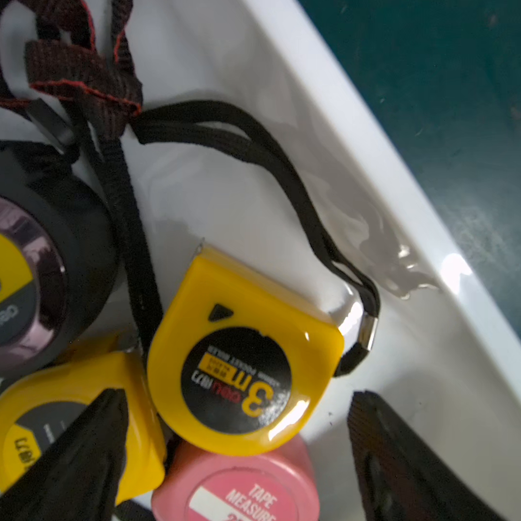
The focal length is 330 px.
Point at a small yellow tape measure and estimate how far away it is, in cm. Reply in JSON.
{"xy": [246, 347], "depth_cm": 10.3}
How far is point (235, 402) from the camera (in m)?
0.105
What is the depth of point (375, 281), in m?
0.118
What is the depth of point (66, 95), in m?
0.095
